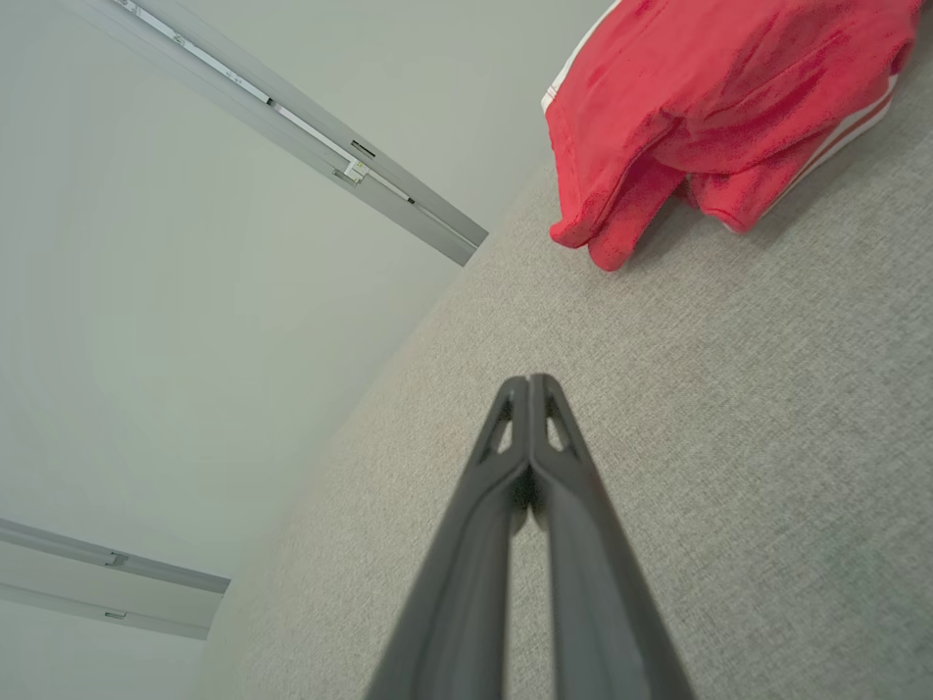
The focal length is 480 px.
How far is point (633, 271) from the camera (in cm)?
24.9
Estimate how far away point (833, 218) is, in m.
0.182
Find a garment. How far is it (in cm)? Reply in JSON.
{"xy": [714, 91], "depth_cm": 16.5}
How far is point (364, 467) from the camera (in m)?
0.409
